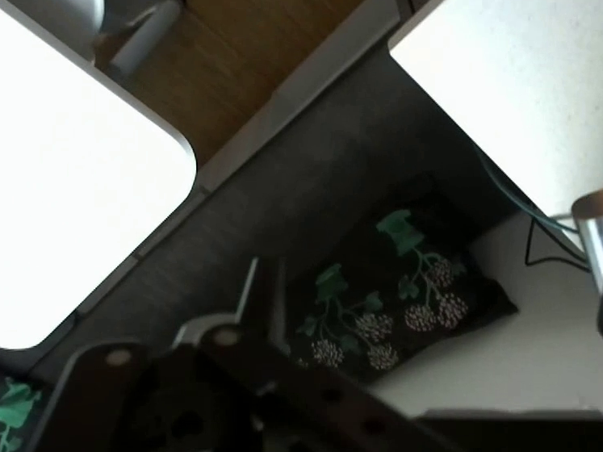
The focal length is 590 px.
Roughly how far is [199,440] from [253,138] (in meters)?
1.46

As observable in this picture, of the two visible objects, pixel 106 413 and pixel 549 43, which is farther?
pixel 549 43

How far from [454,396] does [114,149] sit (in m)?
0.82

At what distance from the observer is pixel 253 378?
0.340 ft

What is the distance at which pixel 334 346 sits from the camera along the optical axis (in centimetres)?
134.2

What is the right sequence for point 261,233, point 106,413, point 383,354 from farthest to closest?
1. point 261,233
2. point 383,354
3. point 106,413

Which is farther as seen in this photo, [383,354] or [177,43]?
[177,43]

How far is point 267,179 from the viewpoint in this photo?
1.33 metres

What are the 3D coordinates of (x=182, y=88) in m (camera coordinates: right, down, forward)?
(-0.343, -0.400, 1.739)

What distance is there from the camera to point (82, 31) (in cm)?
111.1

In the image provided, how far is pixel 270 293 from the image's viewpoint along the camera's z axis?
0.14m

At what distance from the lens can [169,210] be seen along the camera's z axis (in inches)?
44.30

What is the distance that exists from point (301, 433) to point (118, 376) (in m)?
0.04

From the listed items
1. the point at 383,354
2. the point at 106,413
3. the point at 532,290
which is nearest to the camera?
the point at 106,413

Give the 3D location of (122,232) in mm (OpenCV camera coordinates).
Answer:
(-344, 13, 1160)

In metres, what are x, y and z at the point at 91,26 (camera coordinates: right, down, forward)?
(-0.383, -0.366, 1.104)

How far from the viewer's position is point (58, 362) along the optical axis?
1.73m

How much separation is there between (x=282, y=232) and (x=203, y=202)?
0.20m

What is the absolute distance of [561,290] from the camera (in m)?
1.14

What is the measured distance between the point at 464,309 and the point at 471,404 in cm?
18.9

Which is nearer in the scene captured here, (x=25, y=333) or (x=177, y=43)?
(x=25, y=333)

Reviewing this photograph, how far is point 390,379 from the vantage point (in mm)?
1386

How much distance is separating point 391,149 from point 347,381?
1.19 metres
